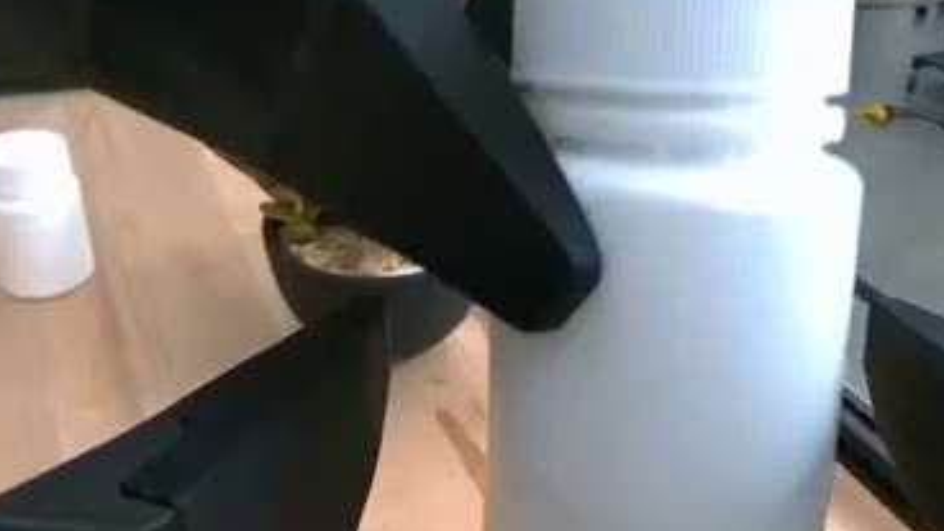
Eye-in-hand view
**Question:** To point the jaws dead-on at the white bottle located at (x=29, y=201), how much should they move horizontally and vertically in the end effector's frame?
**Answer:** To line the gripper up with the white bottle located at (x=29, y=201) in its own frame, it should move 24.6 centimetres left and 7.9 centimetres down.

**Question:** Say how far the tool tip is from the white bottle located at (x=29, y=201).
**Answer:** Measured from the fingertips, the white bottle located at (x=29, y=201) is 35.3 centimetres away.

